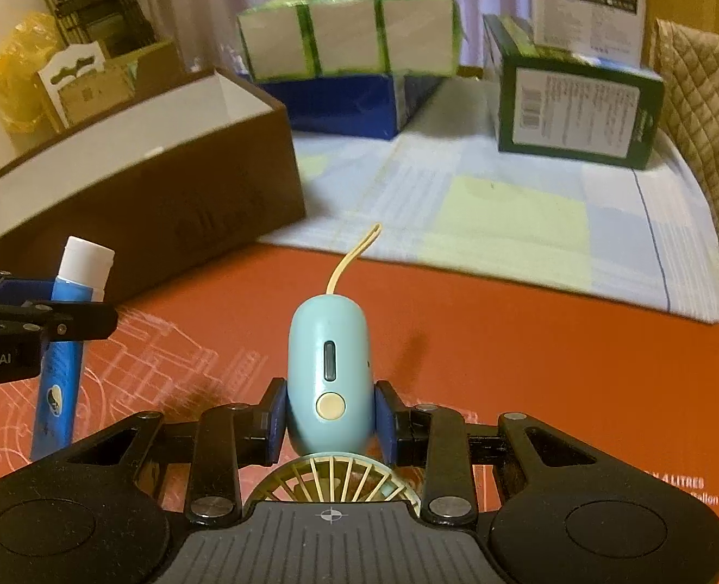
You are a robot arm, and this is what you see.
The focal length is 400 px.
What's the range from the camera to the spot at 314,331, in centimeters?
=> Roughly 13.7 centimeters from the viewpoint.
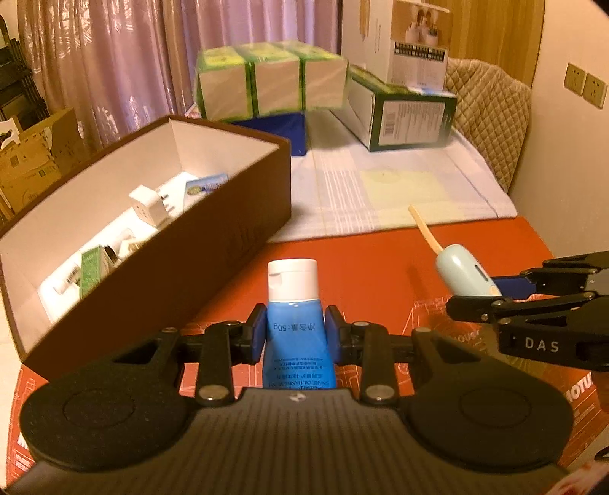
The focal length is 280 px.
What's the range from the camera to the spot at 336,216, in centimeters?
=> Roughly 38.9 centimeters from the viewpoint.
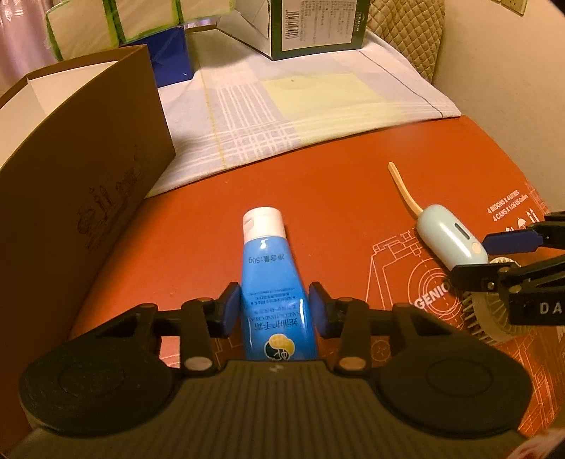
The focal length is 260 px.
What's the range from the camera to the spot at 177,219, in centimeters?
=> Roughly 20.2 centimeters from the viewpoint.
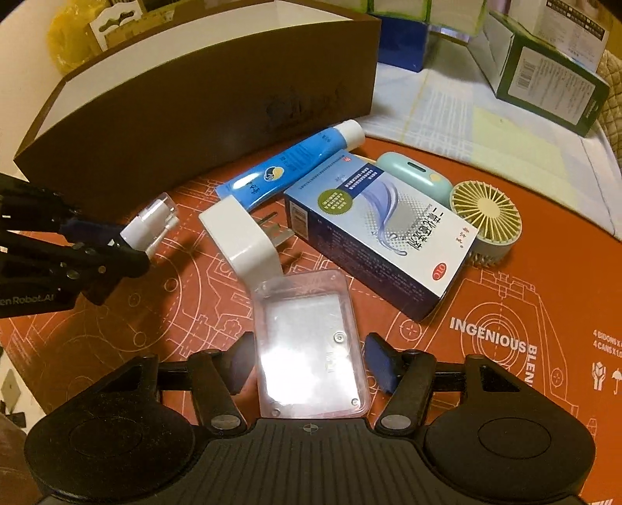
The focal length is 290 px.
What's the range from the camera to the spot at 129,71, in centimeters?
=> Roughly 27.7 centimeters from the viewpoint.
